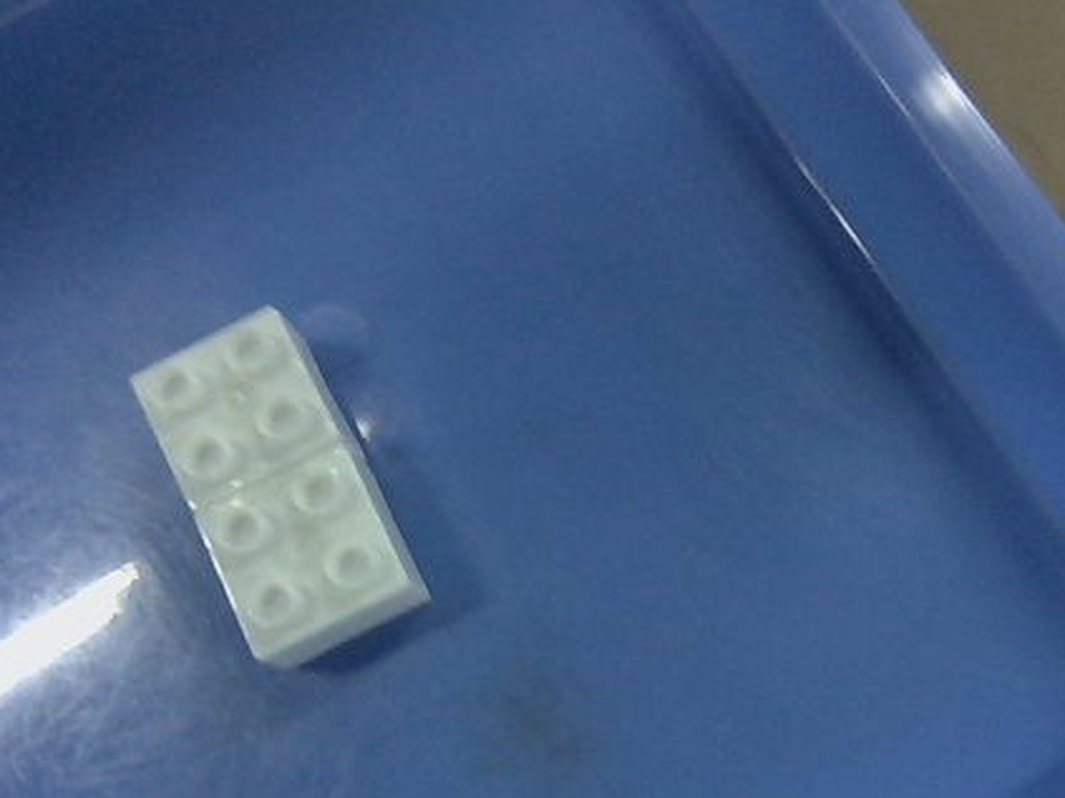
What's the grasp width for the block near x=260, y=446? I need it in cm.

~3.4cm

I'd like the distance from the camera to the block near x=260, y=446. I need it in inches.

~9.0in

